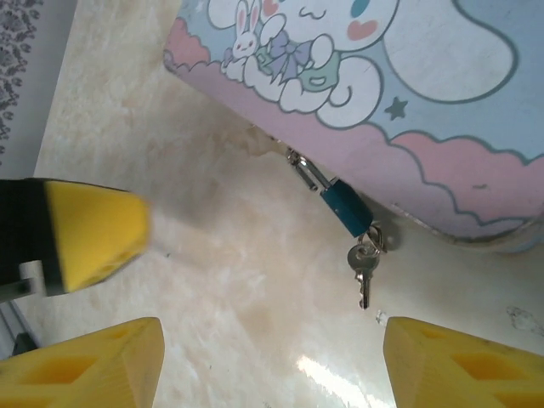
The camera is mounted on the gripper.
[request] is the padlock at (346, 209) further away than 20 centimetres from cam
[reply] No
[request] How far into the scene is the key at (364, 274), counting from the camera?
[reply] 16.0 centimetres
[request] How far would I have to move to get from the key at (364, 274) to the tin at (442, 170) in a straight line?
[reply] 9.2 centimetres
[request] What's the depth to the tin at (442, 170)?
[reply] 7.7 centimetres
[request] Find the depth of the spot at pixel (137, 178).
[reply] 31.9 centimetres
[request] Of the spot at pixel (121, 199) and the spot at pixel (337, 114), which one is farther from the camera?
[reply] The spot at pixel (121, 199)
